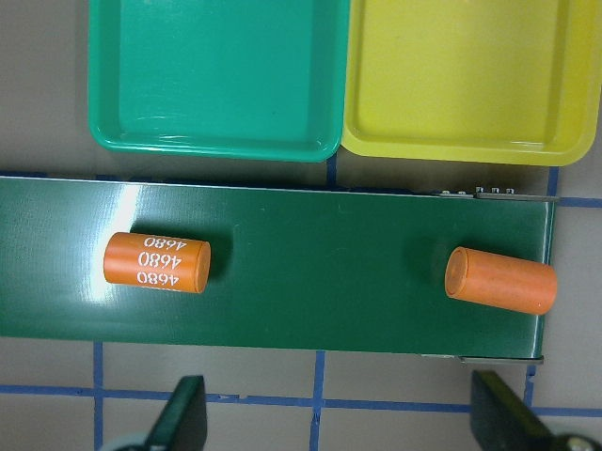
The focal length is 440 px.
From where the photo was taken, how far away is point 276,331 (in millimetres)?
414

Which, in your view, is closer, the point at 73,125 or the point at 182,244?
the point at 182,244

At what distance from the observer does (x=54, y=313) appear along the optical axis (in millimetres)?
414

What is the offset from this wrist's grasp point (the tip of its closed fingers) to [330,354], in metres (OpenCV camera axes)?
(0.019, 0.086, 0.325)

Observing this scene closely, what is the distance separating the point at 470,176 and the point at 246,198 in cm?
24.1

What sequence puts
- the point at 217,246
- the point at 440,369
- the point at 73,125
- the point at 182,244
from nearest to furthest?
1. the point at 182,244
2. the point at 217,246
3. the point at 73,125
4. the point at 440,369

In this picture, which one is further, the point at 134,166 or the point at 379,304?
the point at 134,166

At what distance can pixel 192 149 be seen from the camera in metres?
0.43

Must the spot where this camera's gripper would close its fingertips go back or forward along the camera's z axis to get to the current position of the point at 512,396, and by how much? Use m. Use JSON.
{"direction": "back", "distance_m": 0.035}

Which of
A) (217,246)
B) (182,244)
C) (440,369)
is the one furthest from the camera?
(440,369)

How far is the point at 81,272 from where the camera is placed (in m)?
0.41

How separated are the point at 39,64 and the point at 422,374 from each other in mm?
527

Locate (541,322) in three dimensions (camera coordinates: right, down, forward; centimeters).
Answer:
(22.8, 9.3, 41.7)

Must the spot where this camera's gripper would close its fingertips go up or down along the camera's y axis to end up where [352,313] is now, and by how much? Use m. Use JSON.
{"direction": "down", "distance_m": 0.025}

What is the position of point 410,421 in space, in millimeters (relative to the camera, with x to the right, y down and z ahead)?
(122, 222, 494)

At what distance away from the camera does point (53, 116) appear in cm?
45.5

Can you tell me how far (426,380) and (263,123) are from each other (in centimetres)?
33.3

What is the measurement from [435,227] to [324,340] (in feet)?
0.48

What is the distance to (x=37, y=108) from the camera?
45.4cm

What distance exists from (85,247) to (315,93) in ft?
0.88

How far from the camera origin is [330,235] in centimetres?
40.4

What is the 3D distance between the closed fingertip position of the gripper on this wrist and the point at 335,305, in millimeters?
253

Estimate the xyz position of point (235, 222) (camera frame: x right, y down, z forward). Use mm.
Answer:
(-62, -3, 404)

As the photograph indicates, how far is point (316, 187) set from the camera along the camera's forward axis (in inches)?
18.34

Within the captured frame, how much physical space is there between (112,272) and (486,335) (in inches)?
13.69

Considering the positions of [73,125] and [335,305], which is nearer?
[335,305]

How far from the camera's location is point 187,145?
43.8 cm
